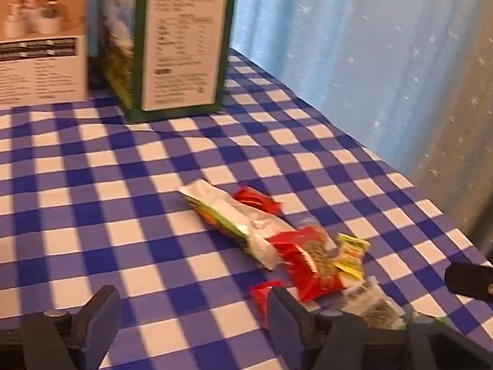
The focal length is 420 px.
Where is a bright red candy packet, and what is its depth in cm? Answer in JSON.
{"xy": [312, 271], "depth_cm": 31.4}
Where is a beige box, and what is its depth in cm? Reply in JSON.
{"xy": [31, 0], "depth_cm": 44.0}
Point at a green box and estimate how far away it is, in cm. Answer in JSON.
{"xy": [161, 3], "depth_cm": 42.2}
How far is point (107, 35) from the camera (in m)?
0.514
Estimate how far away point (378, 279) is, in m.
0.345
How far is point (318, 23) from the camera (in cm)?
79.5
